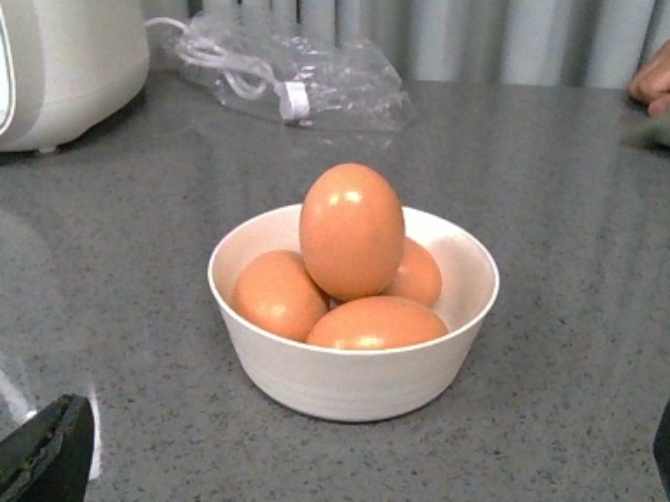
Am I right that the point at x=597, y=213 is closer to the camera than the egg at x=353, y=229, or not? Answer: No
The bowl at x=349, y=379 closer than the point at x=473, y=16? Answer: Yes
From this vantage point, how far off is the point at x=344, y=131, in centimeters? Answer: 55.9 centimeters
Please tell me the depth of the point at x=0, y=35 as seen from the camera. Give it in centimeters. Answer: 41.7 centimeters
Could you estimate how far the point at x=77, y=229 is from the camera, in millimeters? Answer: 403 millimeters
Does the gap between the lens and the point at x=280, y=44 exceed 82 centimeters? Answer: No
